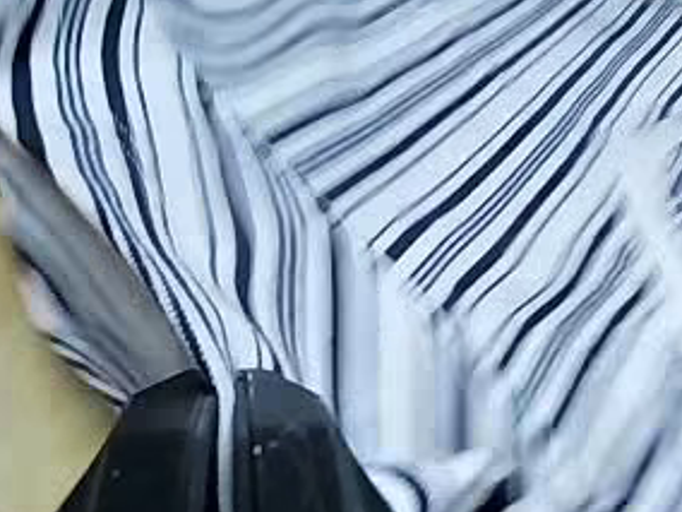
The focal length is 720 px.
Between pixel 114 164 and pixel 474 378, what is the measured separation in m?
0.079

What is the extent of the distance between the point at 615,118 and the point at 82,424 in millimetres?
212

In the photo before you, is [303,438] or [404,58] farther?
[404,58]

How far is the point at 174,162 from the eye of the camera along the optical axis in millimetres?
131

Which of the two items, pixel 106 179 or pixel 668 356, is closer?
pixel 106 179

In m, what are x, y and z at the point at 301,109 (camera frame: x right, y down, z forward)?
(-0.010, -0.034, 0.179)

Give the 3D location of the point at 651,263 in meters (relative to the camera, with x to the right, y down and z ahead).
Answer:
(0.086, 0.003, 0.217)

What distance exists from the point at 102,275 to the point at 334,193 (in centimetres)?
6.9

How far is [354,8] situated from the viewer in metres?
0.219

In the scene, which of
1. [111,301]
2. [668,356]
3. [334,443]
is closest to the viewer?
[334,443]

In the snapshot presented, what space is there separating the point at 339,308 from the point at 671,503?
90 mm

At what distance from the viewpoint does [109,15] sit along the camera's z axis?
0.145m

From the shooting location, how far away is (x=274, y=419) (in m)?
0.079

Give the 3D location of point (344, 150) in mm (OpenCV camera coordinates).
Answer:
(0, -25, 179)

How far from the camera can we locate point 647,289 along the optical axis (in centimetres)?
20.8

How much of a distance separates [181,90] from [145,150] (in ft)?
0.072

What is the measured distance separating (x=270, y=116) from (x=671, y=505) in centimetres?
12.3

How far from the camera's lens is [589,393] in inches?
6.76

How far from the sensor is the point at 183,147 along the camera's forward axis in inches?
5.28

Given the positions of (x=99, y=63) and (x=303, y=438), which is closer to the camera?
(x=303, y=438)

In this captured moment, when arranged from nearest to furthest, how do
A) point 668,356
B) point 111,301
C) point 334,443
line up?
point 334,443 → point 111,301 → point 668,356

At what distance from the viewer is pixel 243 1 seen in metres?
0.190

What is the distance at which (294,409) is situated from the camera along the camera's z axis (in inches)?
3.21
